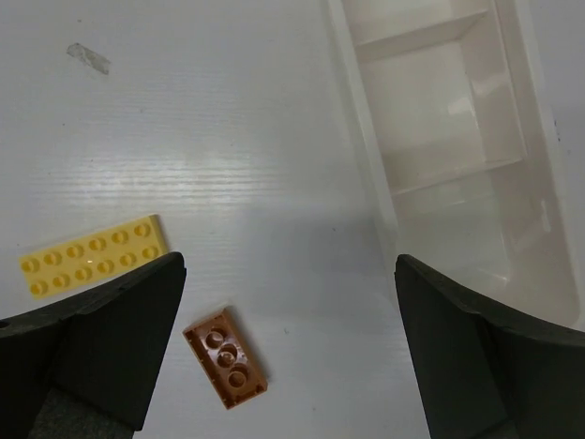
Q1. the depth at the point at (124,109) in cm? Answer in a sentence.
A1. The point at (124,109) appears at a camera distance of 24.7 cm.

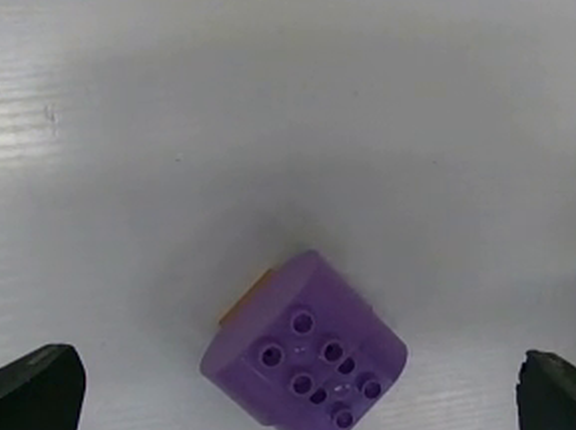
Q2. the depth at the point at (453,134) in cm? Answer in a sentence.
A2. The point at (453,134) appears at a camera distance of 33.4 cm.

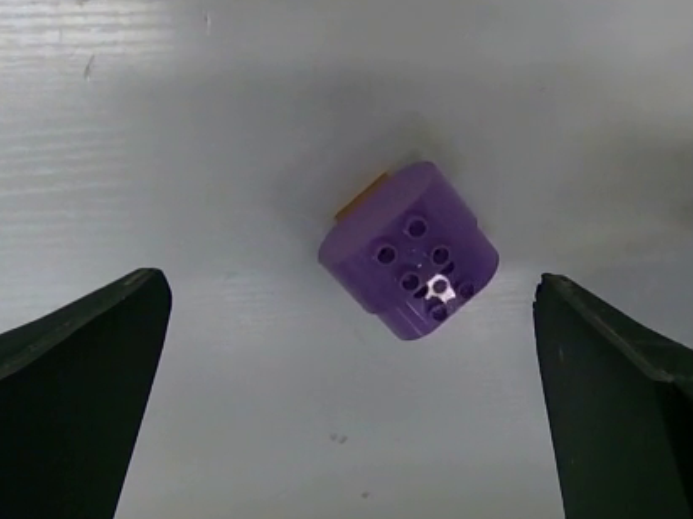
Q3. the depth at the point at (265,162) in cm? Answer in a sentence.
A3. The point at (265,162) appears at a camera distance of 28.5 cm.

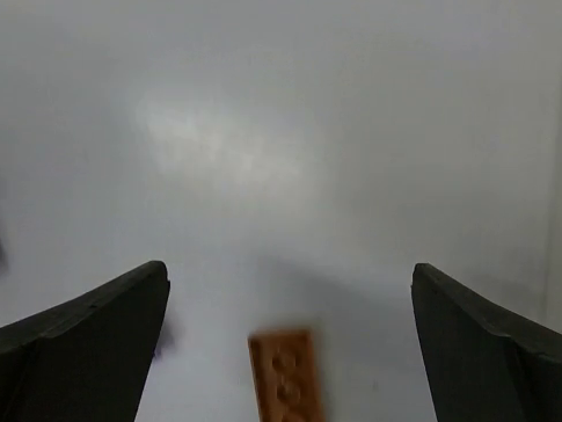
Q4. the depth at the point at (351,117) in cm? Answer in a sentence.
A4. The point at (351,117) appears at a camera distance of 22.2 cm.

